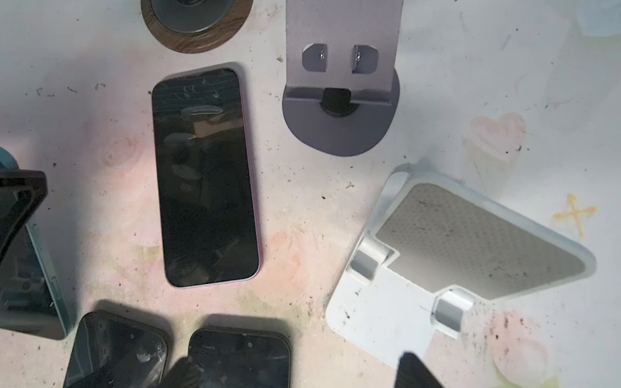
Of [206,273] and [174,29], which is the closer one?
[206,273]

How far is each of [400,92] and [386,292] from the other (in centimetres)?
13.2

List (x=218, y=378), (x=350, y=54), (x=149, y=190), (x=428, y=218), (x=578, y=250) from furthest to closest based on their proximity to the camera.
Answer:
(x=149, y=190) → (x=218, y=378) → (x=350, y=54) → (x=428, y=218) → (x=578, y=250)

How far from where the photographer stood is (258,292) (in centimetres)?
24.2

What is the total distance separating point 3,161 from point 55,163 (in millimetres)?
88

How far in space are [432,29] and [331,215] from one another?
150 mm

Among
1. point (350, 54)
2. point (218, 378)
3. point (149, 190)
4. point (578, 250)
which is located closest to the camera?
point (578, 250)

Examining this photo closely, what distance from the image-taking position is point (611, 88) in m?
0.240

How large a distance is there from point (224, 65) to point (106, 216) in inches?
5.69

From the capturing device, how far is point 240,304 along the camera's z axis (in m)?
0.242

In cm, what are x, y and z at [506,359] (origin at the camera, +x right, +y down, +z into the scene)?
(12.4, 9.8, 22.8)

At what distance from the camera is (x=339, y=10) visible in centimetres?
17.2

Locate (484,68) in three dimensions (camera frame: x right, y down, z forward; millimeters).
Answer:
(124, -85, 248)

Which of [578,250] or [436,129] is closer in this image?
[578,250]

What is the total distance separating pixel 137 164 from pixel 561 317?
311mm

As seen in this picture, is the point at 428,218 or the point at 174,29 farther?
the point at 174,29

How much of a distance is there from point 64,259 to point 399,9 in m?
0.283

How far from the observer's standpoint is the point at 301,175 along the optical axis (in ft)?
0.816

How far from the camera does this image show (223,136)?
0.804 feet

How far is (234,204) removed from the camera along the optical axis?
240mm

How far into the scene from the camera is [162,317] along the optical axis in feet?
0.804

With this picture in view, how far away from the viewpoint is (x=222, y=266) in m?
0.238

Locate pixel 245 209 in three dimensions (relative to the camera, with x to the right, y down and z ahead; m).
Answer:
(-0.046, 0.011, 0.240)
